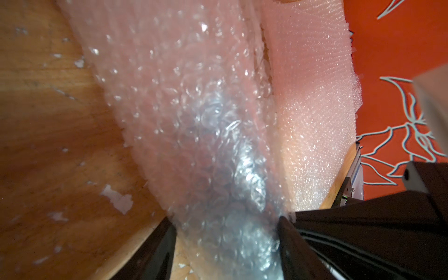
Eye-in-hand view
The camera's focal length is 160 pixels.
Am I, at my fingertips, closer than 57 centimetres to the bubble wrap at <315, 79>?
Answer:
Yes
